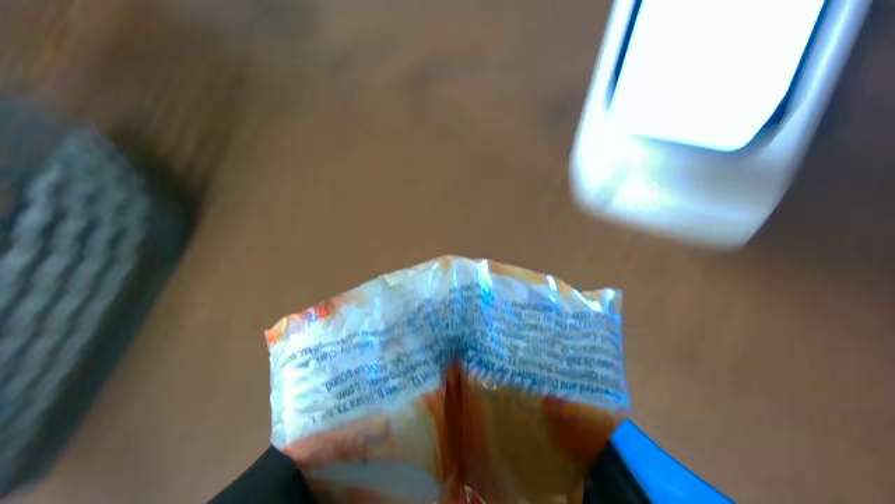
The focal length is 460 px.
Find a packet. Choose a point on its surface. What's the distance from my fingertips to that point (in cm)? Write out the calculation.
Where the fingertips would meet: pixel (442, 417), depth ≈ 9.5 cm
Packet: pixel (449, 387), depth ≈ 7.0 cm
Forward = object depth - fingertip depth = 7.0 - 9.5 = -2.5 cm
Right of the fingertips ≈ 0.1 cm
Down from the fingertips ≈ -1.4 cm
Distance = √(forward² + right² + down²) = √((-2.5)² + 0.1² + (-1.4)²) = 2.9 cm
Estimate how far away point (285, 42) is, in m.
0.419
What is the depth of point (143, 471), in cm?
37.7
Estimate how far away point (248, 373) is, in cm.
35.1
